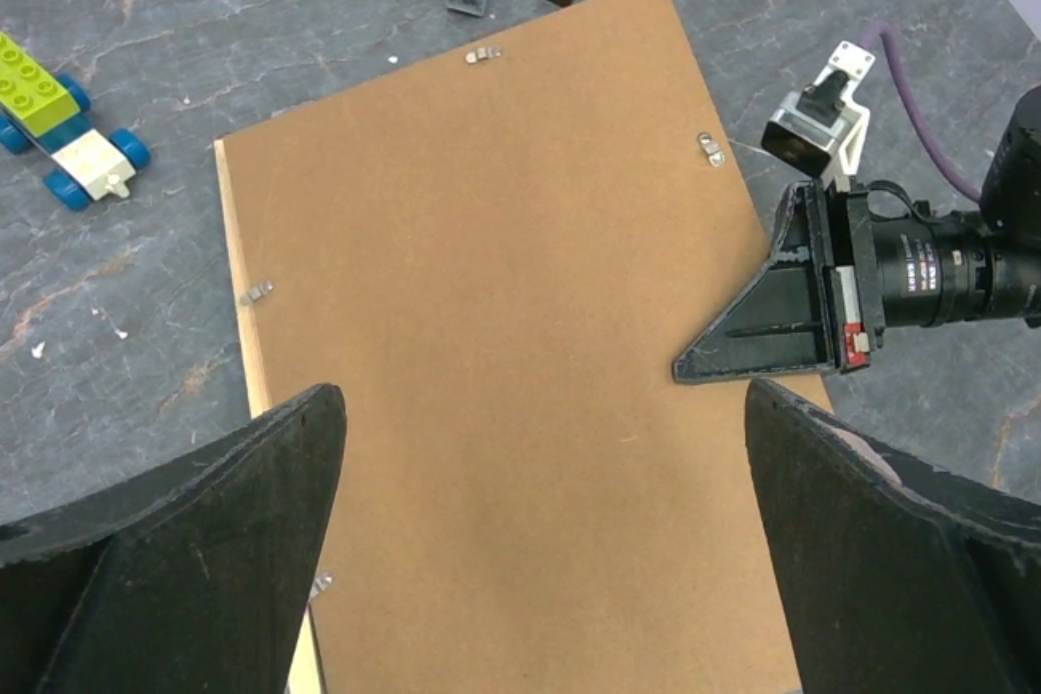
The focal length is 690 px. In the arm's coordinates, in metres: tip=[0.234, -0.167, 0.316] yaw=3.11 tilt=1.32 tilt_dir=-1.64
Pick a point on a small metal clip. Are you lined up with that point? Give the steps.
Small metal clip: at (702, 138)
Spot straight below the gripper: (475, 541)
Error right in the picture ≈ 0.118 m
Error up in the picture ≈ 0.213 m
Picture right, in the arm's axes = (cos(yaw), sin(yaw)) = (cos(3.11), sin(3.11)) = (-1.000, 0.032)
Picture up, in the arm's axes = (-sin(yaw), cos(yaw)) = (-0.032, -1.000)
Move = error right · picture right + error up · picture up = 0.118 · (-1.000, 0.032) + 0.213 · (-0.032, -1.000) = (-0.125, -0.209) m
New position = tip + move = (0.234, -0.167) + (-0.125, -0.209) = (0.109, -0.376) m
Distance to move = √((-0.125)² + (-0.209)²) = 0.244 m
Lined up (within 0.02 m)? 0.244 ≥ 0.02, so no
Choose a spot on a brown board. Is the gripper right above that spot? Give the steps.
Brown board: at (491, 223)
Spot straight below the gripper: (475, 541)
Error right in the picture ≈ 0.000 m
Error up in the picture ≈ 0.175 m
Picture right, in the arm's axes = (cos(yaw), sin(yaw)) = (cos(3.11), sin(3.11)) = (-1.000, 0.032)
Picture up, in the arm's axes = (-sin(yaw), cos(yaw)) = (-0.032, -1.000)
Move = error right · picture right + error up · picture up = 0.000 · (-1.000, 0.032) + 0.175 · (-0.032, -1.000) = (-0.006, -0.175) m
New position = tip + move = (0.234, -0.167) + (-0.006, -0.175) = (0.228, -0.342) m
Distance to move = √((-0.006)² + (-0.175)²) = 0.175 m
Lined up (within 0.02 m)? 0.175 ≥ 0.02, so no
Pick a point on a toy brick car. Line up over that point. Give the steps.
Toy brick car: at (39, 119)
Spot straight below the gripper: (475, 541)
Error right in the picture ≈ -0.279 m
Error up in the picture ≈ 0.242 m
Picture right, in the arm's axes = (cos(yaw), sin(yaw)) = (cos(3.11), sin(3.11)) = (-1.000, 0.032)
Picture up, in the arm's axes = (-sin(yaw), cos(yaw)) = (-0.032, -1.000)
Move = error right · picture right + error up · picture up = -0.279 · (-1.000, 0.032) + 0.242 · (-0.032, -1.000) = (0.271, -0.251) m
New position = tip + move = (0.234, -0.167) + (0.271, -0.251) = (0.505, -0.418) m
Distance to move = √(0.271² + (-0.251)²) = 0.369 m
Lined up already (within 0.02 m)? 0.369 ≥ 0.02, so no
